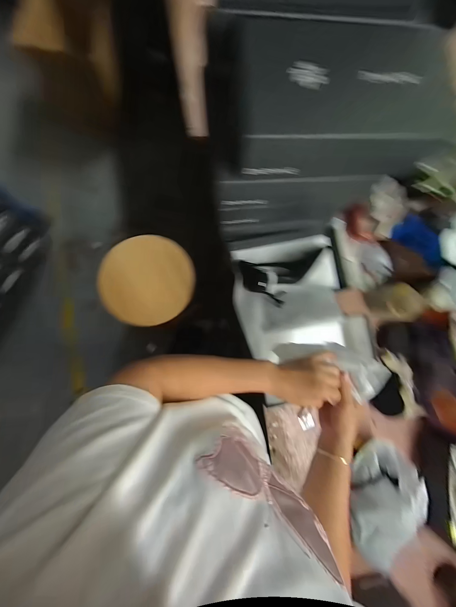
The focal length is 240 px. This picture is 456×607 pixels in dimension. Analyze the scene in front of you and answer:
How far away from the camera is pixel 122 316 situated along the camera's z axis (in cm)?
76.9

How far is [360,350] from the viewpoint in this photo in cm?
61.7

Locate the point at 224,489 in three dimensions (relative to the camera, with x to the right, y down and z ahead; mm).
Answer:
(-3, 177, 226)

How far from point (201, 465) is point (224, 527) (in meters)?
0.05

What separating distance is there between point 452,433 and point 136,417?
2.607ft

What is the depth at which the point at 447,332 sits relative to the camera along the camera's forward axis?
570 millimetres

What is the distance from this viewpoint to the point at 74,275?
131.2cm

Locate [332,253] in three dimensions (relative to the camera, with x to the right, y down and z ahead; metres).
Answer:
(0.294, -0.142, 0.671)

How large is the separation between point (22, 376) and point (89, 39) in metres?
1.69

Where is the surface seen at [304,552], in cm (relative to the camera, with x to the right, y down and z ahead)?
(7.4, 23.9, 22.8)

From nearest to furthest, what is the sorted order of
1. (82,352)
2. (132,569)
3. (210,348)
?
1. (132,569)
2. (210,348)
3. (82,352)

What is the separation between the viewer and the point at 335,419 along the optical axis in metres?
0.42

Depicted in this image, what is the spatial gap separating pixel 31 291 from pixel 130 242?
2.805 feet

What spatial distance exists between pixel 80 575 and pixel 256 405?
0.55 m

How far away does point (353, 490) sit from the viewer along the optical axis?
0.57 m

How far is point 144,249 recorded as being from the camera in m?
0.74

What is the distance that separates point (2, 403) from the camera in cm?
119.5

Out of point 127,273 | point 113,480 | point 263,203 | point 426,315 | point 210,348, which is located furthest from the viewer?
point 210,348

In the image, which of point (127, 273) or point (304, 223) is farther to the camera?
point (127, 273)

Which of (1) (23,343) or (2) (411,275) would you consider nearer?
(2) (411,275)

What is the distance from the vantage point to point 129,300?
30.27 inches

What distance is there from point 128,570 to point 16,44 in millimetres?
1960

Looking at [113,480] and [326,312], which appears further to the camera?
[326,312]
